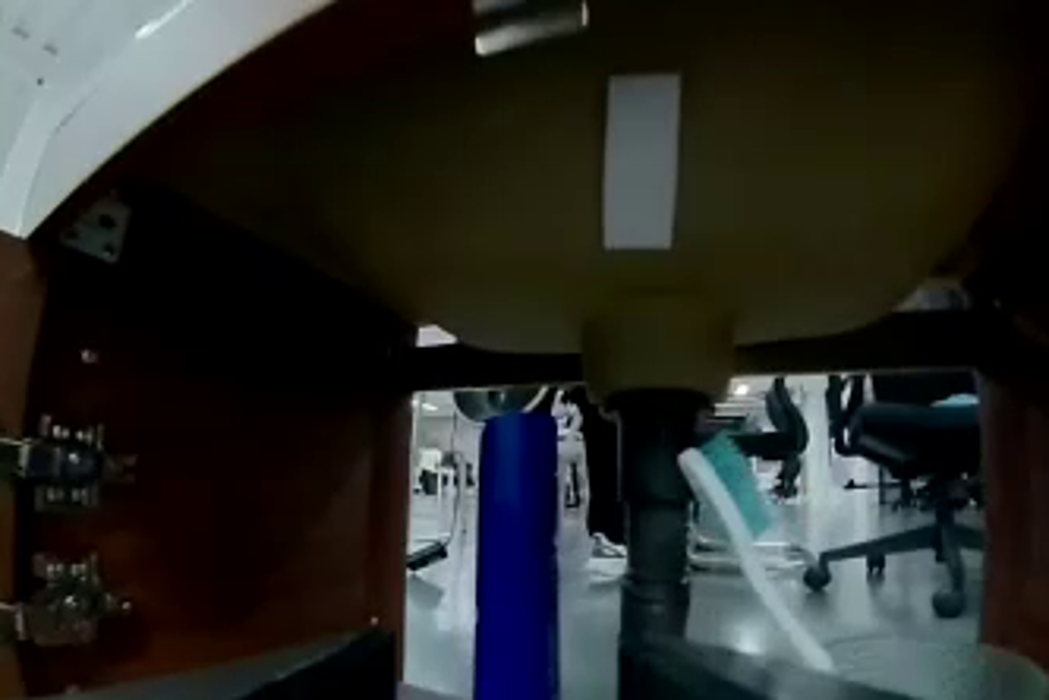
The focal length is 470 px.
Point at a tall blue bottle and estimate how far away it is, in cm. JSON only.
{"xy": [515, 647], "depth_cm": 14.2}
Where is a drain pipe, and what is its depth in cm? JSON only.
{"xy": [656, 521], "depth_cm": 21.6}
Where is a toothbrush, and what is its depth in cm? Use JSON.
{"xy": [741, 534], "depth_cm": 12.3}
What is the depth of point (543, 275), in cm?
21.2
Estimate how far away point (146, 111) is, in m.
0.115
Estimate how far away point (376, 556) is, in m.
0.459
